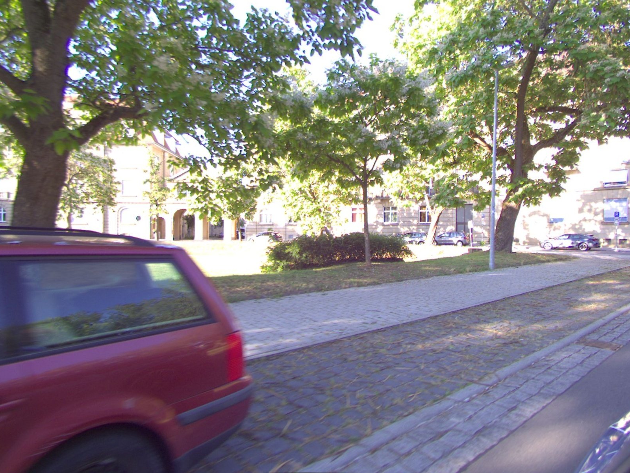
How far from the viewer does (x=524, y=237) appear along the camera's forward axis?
42184 mm

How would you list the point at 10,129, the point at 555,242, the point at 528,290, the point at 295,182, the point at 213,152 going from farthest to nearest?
the point at 555,242
the point at 295,182
the point at 528,290
the point at 213,152
the point at 10,129

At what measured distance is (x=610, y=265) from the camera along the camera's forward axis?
15.5 meters

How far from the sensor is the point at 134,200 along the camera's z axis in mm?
58246

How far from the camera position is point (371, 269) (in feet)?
37.5

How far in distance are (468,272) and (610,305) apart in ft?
15.3

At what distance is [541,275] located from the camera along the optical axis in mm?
12261

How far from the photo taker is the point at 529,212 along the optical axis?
4189cm

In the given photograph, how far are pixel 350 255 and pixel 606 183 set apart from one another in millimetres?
35696

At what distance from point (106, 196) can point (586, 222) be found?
52.9 metres

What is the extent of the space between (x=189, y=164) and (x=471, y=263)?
33.4 ft

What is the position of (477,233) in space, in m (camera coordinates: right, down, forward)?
(18.53, -0.36, 44.95)

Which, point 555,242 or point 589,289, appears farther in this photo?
point 555,242

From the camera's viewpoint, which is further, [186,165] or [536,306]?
[186,165]

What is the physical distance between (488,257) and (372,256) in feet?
16.9

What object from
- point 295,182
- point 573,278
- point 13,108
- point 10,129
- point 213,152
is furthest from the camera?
point 295,182

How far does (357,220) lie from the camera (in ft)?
172

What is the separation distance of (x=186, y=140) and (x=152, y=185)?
34073 mm

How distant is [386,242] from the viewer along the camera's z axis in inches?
584

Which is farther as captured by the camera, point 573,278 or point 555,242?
point 555,242

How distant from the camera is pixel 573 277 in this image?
1220 centimetres

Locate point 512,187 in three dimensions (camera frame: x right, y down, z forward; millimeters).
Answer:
(9386, -2270, 18710)

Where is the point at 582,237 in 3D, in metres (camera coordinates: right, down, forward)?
(23.24, 0.03, 34.34)
